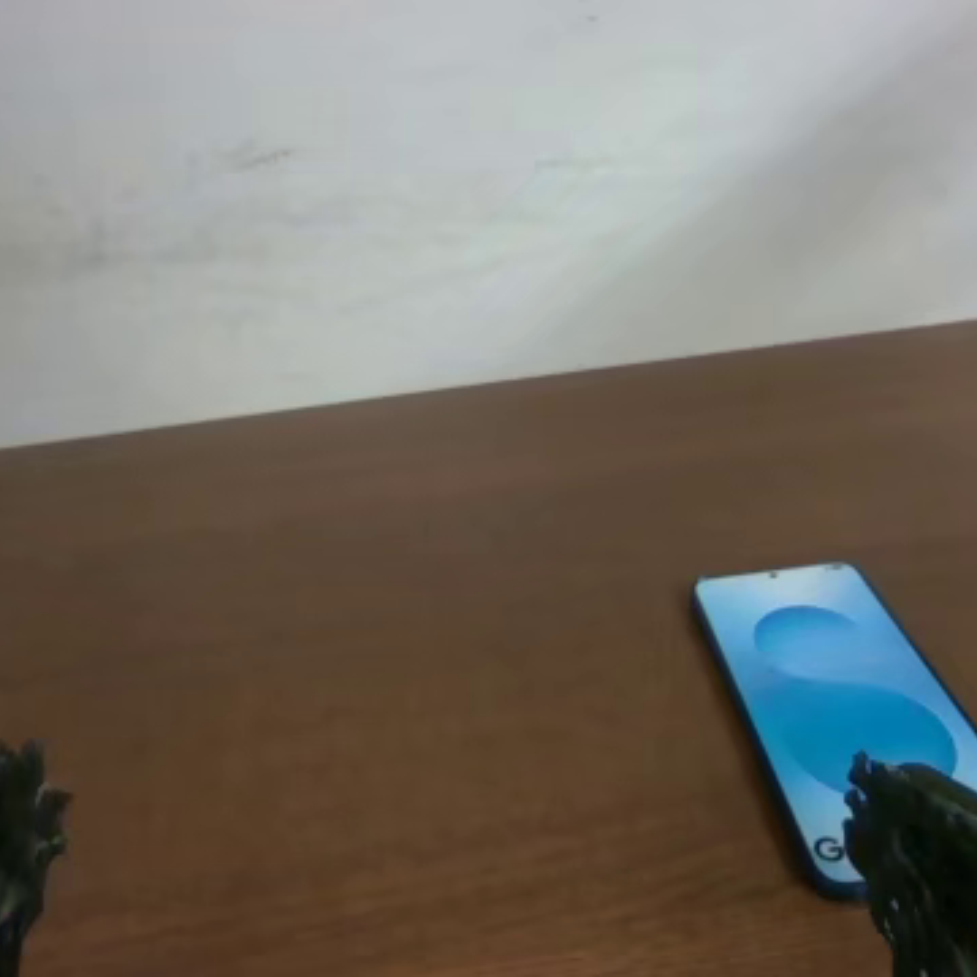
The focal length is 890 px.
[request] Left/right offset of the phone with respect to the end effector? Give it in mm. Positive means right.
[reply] +140
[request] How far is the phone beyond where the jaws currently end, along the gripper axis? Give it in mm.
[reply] 195
